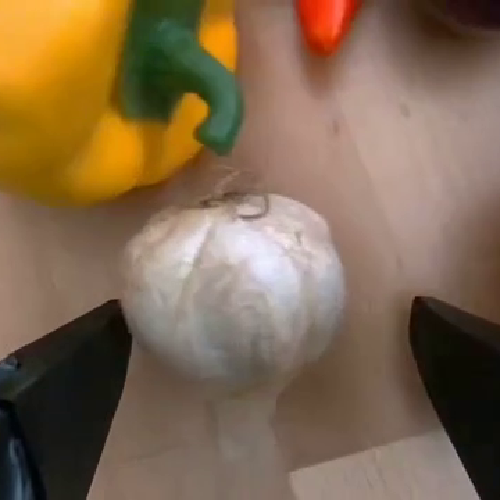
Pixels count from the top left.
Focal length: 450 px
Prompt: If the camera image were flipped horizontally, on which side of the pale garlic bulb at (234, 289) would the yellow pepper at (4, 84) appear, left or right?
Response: right

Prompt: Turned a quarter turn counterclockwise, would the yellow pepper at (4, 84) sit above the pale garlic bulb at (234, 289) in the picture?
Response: no

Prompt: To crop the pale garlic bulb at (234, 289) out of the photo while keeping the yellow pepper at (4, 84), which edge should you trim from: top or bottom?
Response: bottom

